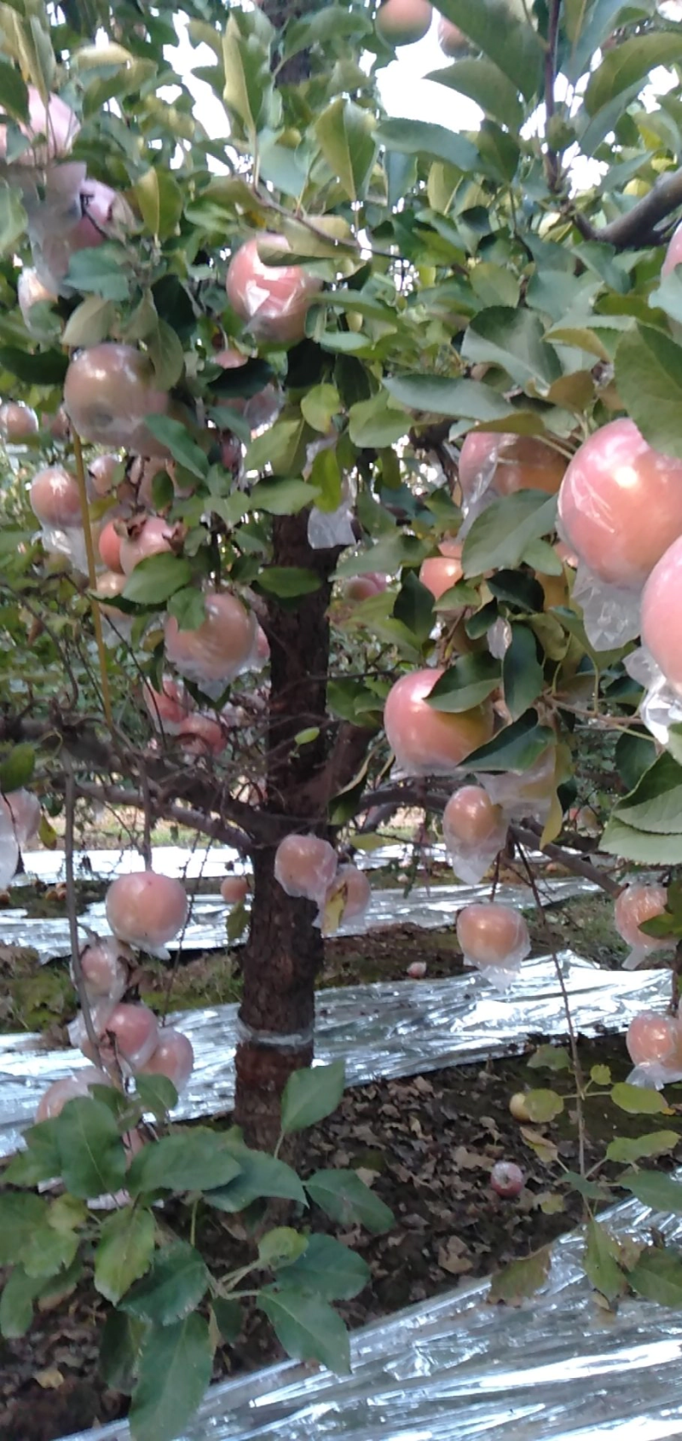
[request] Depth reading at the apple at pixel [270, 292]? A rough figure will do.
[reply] 78 cm
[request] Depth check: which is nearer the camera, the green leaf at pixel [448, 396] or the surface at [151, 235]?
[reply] the green leaf at pixel [448, 396]
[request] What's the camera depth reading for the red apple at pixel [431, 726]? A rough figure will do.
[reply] 74 cm
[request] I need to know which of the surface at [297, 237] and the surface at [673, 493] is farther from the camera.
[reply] the surface at [297, 237]
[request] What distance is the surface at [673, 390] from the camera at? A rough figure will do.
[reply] 43 cm
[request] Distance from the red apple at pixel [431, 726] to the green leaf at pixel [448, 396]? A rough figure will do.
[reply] 25 cm
